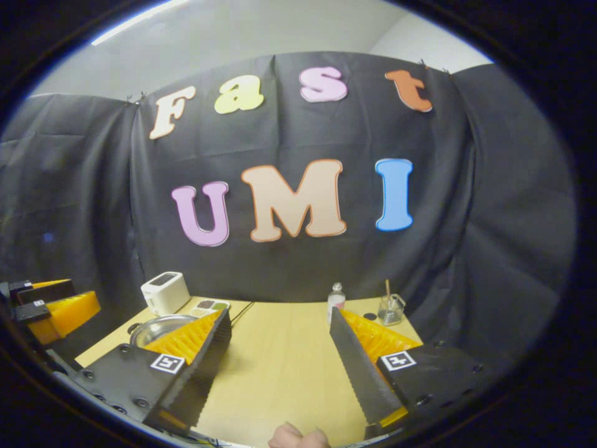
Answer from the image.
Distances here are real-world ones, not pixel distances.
[INFO] range the spot at x=140, y=317 to the spot at x=243, y=280: 55 centimeters.
[INFO] range the spot at x=351, y=282 to the spot at x=239, y=136: 83 centimeters.
[INFO] range the spot at x=420, y=163 to the spot at x=290, y=212: 59 centimeters.
[INFO] the spot at x=140, y=317 range from camera: 60 centimeters.
[INFO] camera proximity the spot at x=420, y=163 vs the spot at x=243, y=280: The spot at x=420, y=163.
